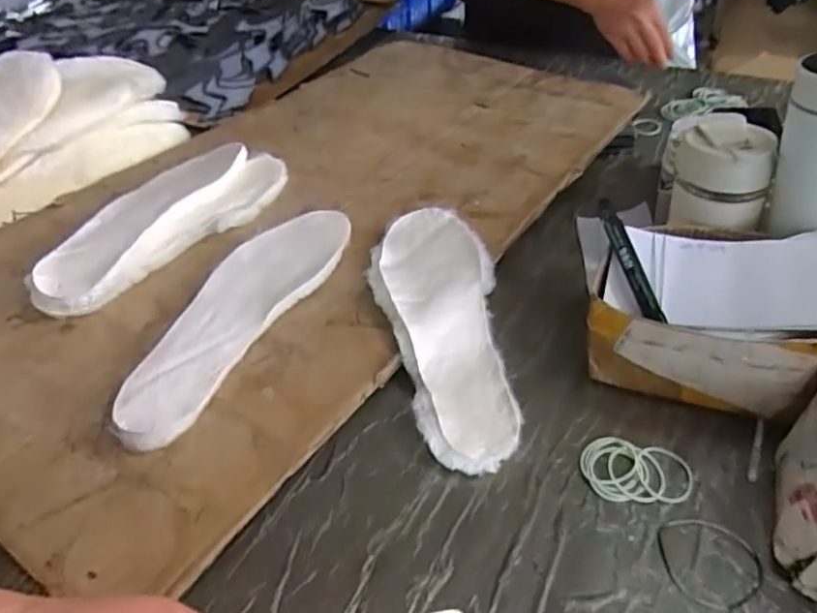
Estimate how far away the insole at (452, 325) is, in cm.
55.2
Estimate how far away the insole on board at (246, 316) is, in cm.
56.5
